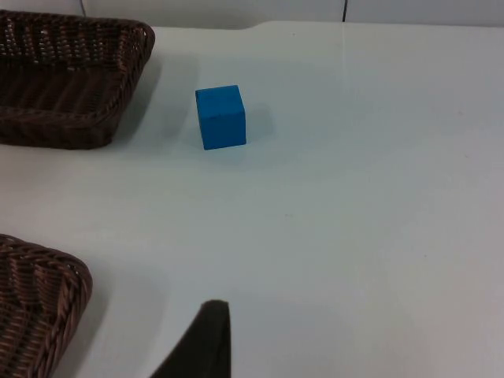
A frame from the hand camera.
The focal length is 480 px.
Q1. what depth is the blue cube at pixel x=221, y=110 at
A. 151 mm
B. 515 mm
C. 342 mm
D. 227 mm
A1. B

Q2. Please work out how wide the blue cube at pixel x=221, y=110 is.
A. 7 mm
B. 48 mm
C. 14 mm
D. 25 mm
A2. B

